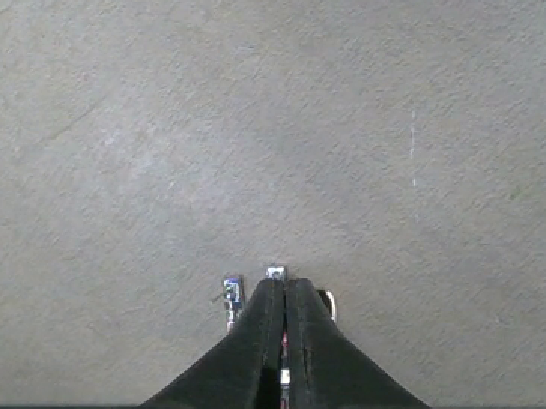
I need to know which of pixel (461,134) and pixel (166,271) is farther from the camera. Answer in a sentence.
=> Pixel (166,271) is further away.
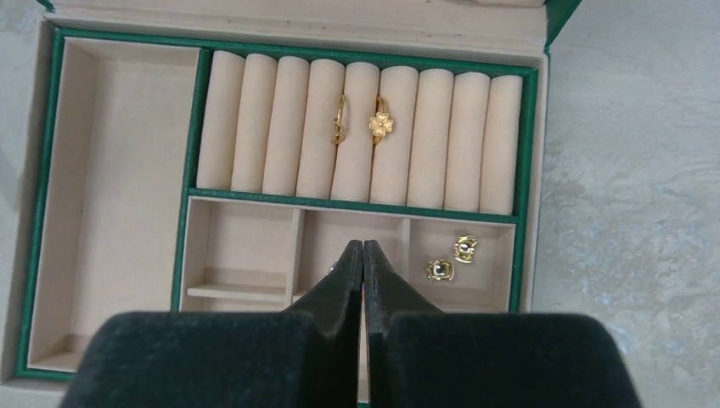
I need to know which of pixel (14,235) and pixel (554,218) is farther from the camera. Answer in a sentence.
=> Pixel (554,218) is further away.
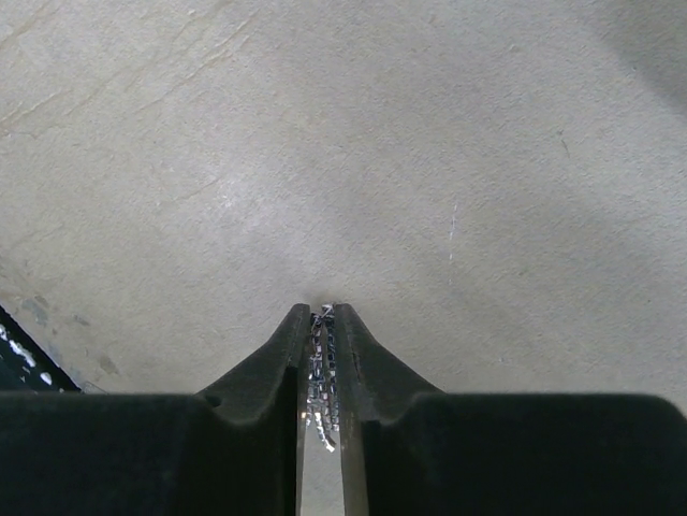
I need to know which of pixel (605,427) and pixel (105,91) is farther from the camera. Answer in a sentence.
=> Pixel (105,91) is further away.
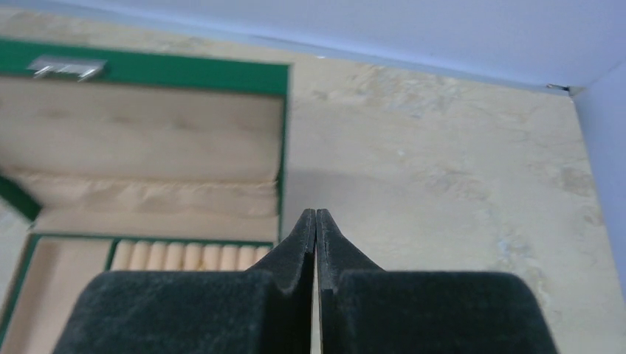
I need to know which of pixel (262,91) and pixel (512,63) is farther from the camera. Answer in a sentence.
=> Pixel (512,63) is further away.
